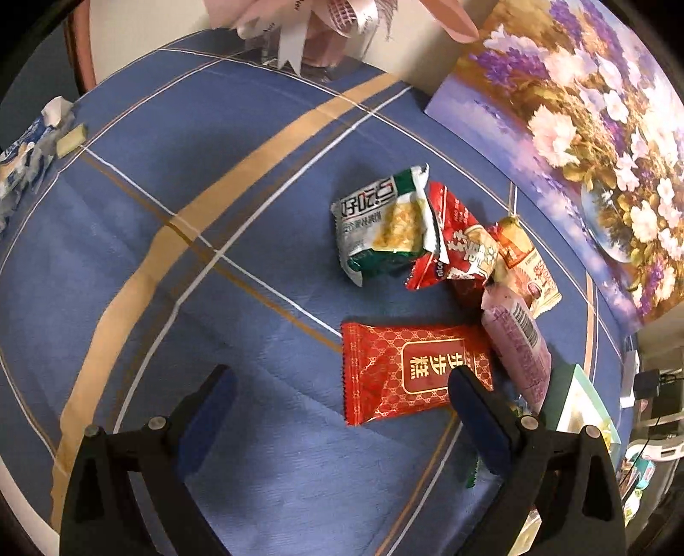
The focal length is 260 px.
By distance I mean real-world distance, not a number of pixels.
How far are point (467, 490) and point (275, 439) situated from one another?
15.5 cm

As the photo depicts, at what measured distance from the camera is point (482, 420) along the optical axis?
2.98 inches

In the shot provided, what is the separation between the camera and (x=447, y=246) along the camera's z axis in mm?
157

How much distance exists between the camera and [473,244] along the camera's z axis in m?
0.146

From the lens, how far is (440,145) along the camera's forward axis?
25.5 cm

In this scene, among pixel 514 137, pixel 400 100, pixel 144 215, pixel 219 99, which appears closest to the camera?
pixel 144 215

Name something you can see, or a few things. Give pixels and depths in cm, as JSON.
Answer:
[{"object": "white-and-green bag", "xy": [384, 222], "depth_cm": 14.3}]

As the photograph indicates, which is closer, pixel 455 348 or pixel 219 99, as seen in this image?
pixel 455 348

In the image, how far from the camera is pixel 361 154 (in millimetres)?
214

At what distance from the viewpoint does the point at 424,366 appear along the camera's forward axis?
0.509ft

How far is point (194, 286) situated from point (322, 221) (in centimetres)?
9.7

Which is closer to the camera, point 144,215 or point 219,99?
point 144,215

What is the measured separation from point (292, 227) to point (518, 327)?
6.67 inches

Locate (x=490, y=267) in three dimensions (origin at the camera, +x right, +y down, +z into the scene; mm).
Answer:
(97, -16, 150)

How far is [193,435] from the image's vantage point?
64 millimetres

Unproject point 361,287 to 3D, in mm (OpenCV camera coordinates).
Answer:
(14, -4, 173)

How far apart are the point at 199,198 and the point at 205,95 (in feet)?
0.514

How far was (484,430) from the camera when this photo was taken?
7.3cm
